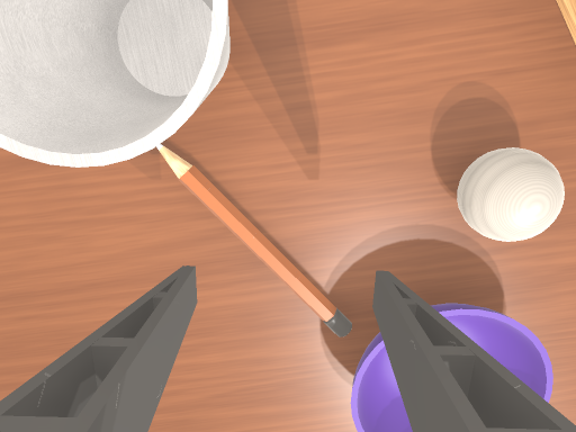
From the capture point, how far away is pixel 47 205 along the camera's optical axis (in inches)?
7.37

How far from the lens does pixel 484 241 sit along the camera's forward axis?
7.78 inches

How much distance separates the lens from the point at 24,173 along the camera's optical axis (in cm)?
18.2

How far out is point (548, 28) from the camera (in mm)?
168

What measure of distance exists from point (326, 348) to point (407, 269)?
0.061 metres

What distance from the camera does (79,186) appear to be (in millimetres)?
185

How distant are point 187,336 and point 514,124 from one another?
7.55 inches

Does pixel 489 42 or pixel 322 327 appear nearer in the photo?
pixel 489 42

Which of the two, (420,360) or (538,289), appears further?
(538,289)

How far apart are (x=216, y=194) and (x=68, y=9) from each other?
0.282ft

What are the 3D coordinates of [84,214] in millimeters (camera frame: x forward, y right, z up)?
(189, -97, 1)

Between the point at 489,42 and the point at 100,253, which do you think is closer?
the point at 489,42

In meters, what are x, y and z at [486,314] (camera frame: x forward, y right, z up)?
(0.174, 0.087, -0.043)

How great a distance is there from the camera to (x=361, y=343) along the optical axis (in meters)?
0.215

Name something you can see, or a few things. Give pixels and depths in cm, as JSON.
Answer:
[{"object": "ball", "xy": [511, 195], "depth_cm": 15.1}, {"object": "pencil", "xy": [257, 242], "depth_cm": 18.5}, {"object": "cup", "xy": [105, 74], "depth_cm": 14.7}]

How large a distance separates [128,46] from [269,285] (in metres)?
0.125

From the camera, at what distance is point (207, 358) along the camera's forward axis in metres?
0.216

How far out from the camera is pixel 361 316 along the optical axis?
0.210m
